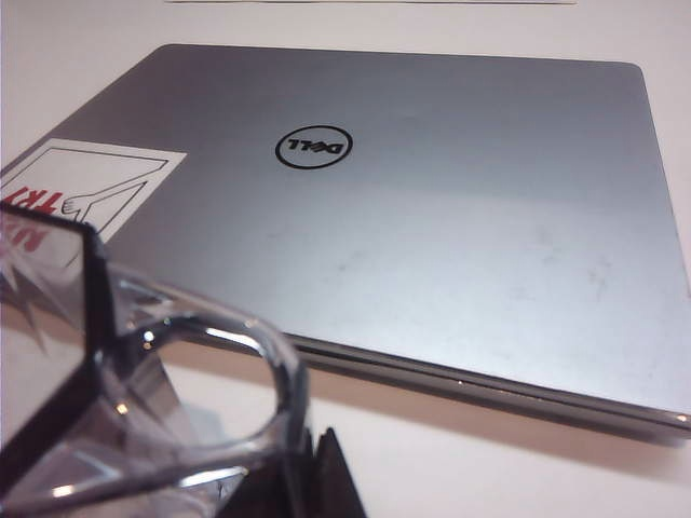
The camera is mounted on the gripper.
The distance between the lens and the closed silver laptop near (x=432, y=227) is 203 mm.
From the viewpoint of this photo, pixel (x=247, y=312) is 181 mm away.
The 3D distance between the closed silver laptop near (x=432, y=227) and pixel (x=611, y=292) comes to 70 mm.
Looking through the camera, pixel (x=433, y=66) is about 304 mm away.
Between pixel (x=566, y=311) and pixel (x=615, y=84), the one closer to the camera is pixel (x=566, y=311).
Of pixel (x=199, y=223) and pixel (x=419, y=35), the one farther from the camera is pixel (x=419, y=35).
